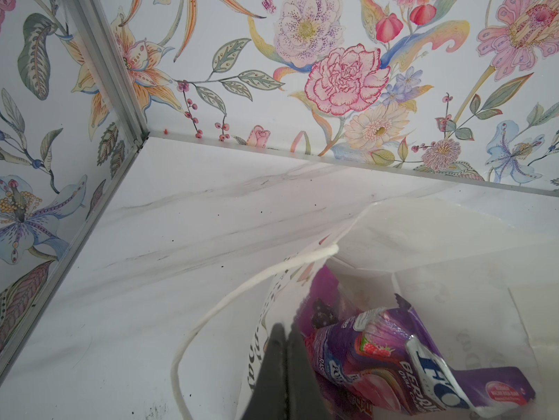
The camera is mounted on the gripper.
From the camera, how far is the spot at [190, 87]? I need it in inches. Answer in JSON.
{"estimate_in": 18.7}

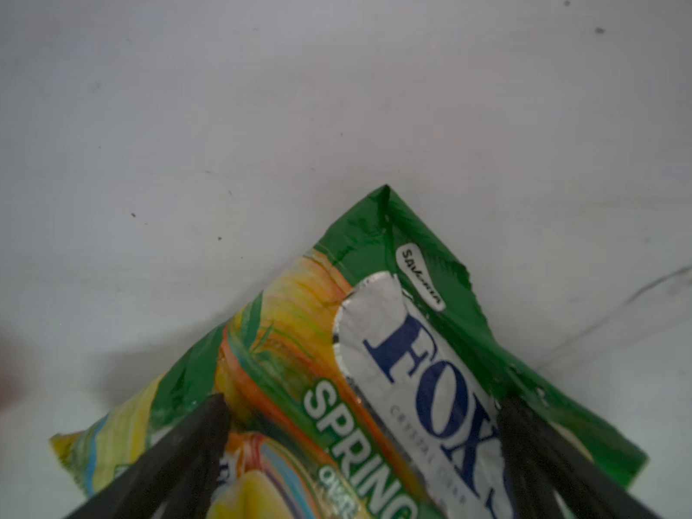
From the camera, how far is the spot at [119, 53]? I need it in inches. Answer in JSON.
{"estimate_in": 3.9}

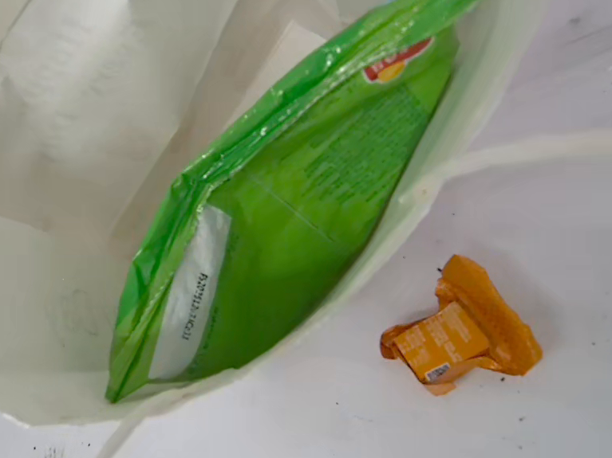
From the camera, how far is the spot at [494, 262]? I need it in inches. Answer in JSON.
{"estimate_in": 14.3}

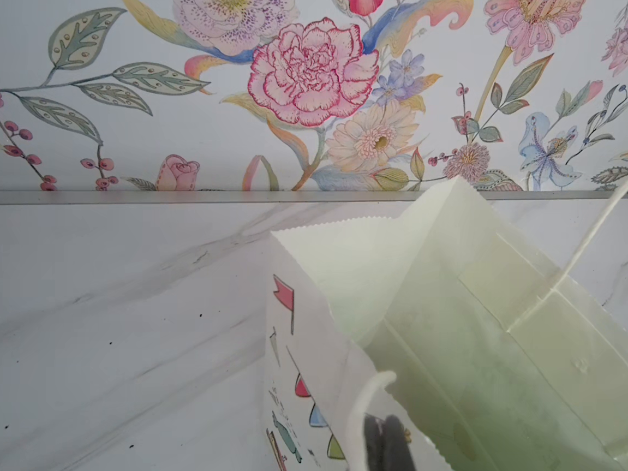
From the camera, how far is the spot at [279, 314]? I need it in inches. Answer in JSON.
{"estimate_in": 7.7}

